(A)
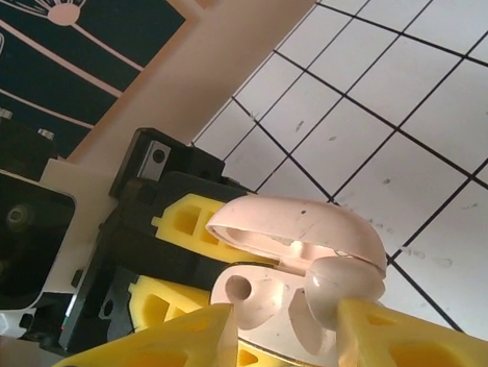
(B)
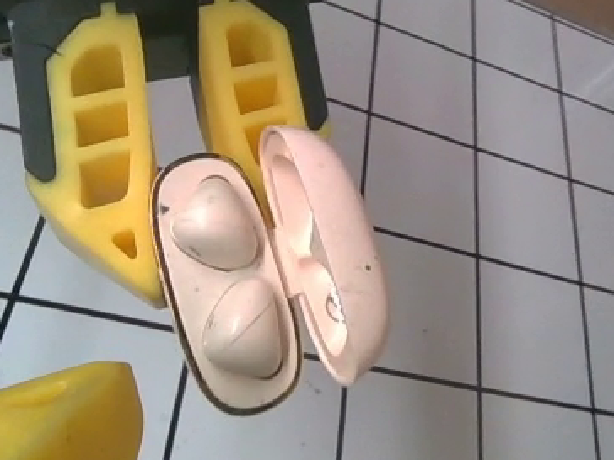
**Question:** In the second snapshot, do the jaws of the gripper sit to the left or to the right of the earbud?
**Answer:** Right.

